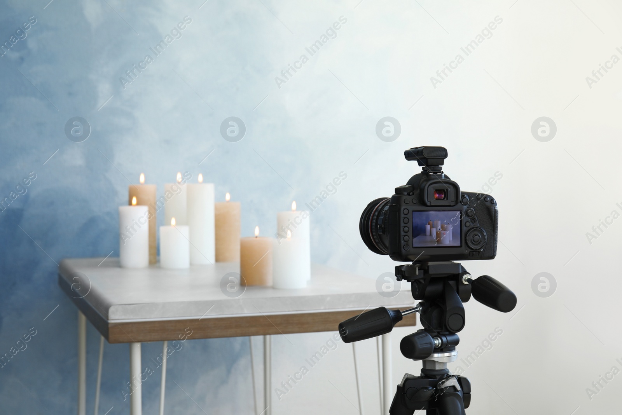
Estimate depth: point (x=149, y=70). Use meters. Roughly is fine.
2.2 m
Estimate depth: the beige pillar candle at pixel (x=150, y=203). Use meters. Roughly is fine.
2.0 m
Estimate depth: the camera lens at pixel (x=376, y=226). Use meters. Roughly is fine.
1.3 m
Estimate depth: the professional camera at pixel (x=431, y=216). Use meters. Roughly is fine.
1.2 m
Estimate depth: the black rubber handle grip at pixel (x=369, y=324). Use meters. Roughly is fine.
1.2 m
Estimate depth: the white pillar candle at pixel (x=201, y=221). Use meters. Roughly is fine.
1.9 m
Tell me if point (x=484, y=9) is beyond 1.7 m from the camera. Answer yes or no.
yes
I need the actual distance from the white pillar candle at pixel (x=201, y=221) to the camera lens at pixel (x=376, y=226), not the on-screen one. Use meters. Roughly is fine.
0.7 m
